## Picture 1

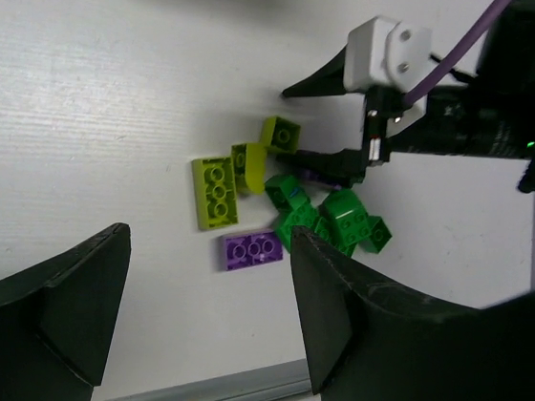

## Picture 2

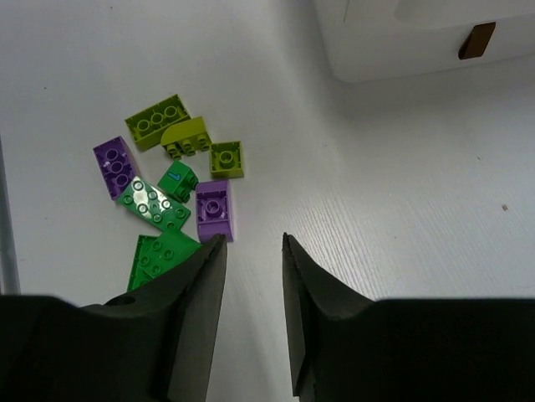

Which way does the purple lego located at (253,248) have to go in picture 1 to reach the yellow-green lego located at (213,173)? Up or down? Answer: Up.
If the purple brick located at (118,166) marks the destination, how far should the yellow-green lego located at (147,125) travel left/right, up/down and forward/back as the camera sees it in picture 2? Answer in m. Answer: Left by 0.026 metres, then down by 0.047 metres, then back by 0.013 metres.
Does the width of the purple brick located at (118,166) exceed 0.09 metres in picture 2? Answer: No.
